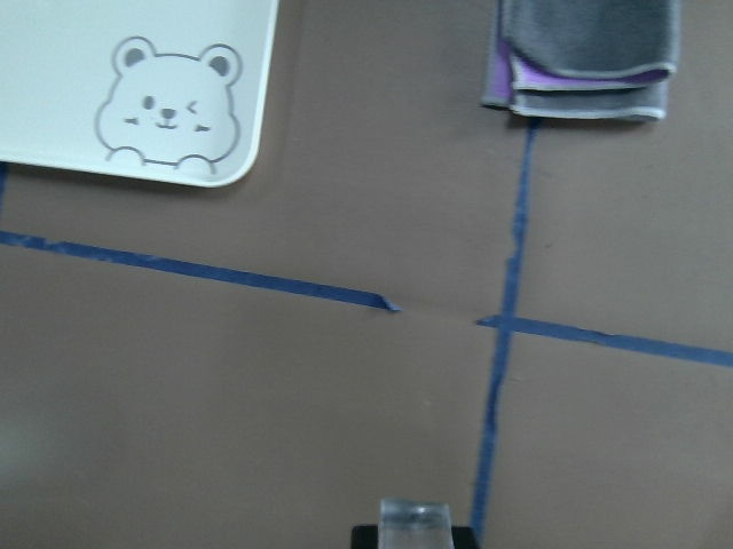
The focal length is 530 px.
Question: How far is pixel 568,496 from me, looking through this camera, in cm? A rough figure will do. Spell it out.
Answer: thirty-six centimetres

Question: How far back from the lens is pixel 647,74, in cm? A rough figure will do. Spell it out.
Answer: thirty-five centimetres

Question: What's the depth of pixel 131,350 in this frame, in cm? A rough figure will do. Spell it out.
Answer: thirty-nine centimetres

